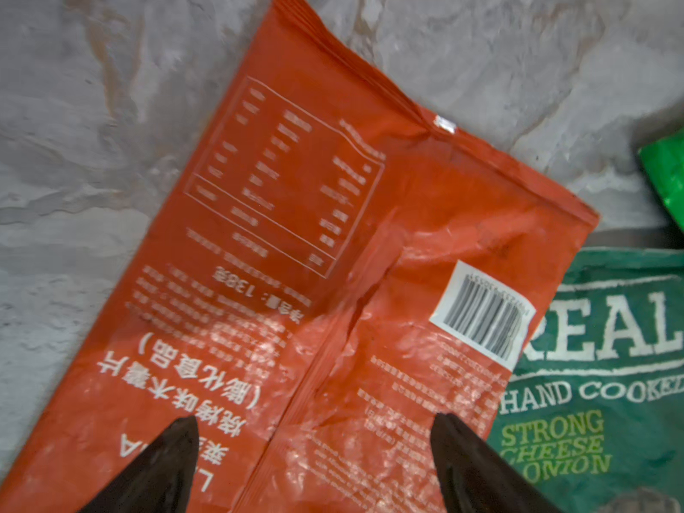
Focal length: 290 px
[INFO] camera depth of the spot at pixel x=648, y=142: 19.2 cm
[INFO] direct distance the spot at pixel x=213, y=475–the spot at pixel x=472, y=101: 22.2 cm
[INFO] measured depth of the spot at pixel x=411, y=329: 14.7 cm
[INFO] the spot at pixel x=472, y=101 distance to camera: 16.2 cm
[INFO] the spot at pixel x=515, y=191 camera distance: 15.6 cm
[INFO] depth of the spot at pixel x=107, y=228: 12.2 cm
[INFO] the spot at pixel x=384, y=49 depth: 15.1 cm
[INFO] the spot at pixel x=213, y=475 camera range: 13.2 cm
